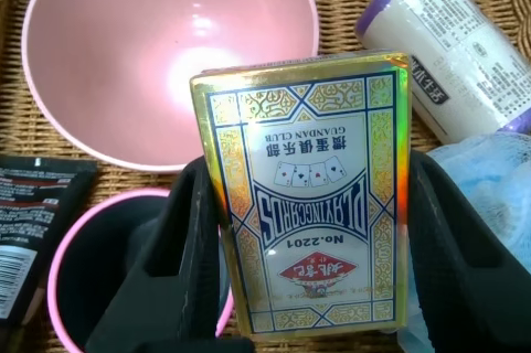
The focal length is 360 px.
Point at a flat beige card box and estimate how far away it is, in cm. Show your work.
Position in the image: (307, 193)
Endpoints: (219, 205), (408, 187)
Size in pixels = √((408 − 219)² + (205 − 187)²) = 190 px
Actual size ≈ 6.0 cm
Depth = focal length × actual size ÷ size in pixels = 360 × 6.0 ÷ 190 = 11.4 cm
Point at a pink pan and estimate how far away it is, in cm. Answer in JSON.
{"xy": [97, 266], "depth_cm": 19.6}
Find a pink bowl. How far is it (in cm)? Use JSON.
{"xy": [170, 54], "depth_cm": 24.6}
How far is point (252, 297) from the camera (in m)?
0.126
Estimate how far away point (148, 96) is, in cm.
23.6
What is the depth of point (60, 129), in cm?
16.7
